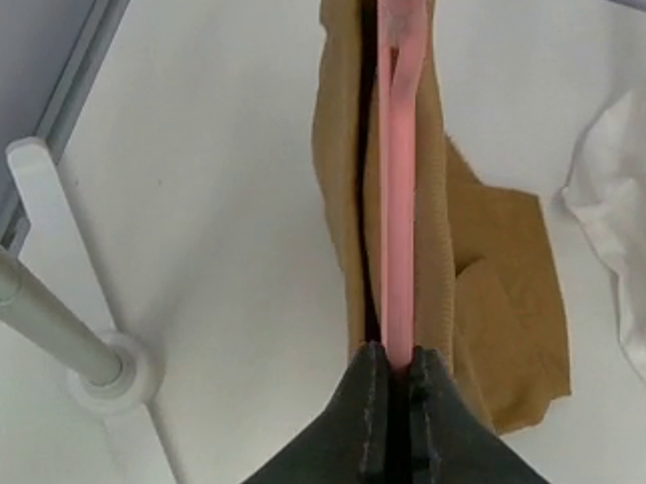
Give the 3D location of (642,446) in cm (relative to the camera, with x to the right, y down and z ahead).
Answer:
(24.1, 15.5, 56.2)

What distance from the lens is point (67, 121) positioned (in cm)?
64.5

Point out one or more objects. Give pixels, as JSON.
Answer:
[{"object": "pink hanger", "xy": [406, 111]}]

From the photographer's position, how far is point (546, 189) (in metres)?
0.626

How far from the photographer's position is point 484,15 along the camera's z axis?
26.62 inches

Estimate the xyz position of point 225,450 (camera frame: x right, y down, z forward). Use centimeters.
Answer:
(-6.7, 14.7, 56.1)

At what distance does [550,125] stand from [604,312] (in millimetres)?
164

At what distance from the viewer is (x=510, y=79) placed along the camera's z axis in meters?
0.657

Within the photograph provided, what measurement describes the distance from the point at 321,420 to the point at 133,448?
47.1 cm

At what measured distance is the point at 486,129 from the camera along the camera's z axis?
642mm

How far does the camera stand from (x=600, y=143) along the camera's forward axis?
627mm

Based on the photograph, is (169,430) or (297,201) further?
(297,201)

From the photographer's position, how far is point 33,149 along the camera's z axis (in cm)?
59.4

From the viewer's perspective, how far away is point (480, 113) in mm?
646

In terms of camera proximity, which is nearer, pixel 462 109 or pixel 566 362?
pixel 566 362

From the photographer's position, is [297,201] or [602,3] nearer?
[297,201]

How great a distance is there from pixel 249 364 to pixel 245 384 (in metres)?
0.015

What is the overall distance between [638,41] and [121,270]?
1.573ft
